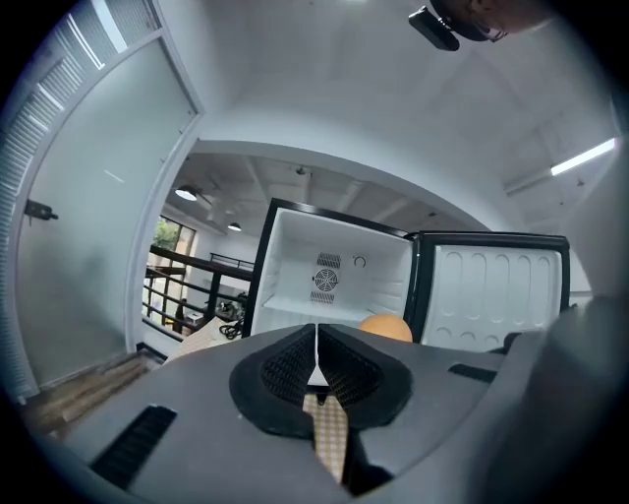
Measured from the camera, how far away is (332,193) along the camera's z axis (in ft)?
9.866

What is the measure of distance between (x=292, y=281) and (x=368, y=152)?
4.909 ft

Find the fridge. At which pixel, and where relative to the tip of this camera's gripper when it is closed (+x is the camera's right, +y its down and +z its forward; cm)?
(334, 276), offset (6.2, 3.9, 44.1)

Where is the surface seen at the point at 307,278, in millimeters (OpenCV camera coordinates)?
(-33, 98, 539)

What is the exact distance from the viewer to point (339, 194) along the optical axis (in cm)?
300.4

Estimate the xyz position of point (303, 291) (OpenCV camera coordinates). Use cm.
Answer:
(-4.7, 14.8, 53.1)

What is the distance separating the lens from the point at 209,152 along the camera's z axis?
129.2cm

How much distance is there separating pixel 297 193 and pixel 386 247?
3.002m

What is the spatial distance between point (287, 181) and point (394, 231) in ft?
9.729

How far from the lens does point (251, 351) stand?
6.4cm

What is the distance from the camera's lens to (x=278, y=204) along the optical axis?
0.348m

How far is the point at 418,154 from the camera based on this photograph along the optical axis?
1389 millimetres

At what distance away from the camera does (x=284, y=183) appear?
293.2 centimetres

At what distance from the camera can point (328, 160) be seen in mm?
1318

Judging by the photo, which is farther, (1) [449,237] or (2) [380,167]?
(2) [380,167]

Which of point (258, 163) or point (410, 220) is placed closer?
point (258, 163)

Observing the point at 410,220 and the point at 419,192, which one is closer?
the point at 419,192

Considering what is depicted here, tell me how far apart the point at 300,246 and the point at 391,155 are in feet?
5.115
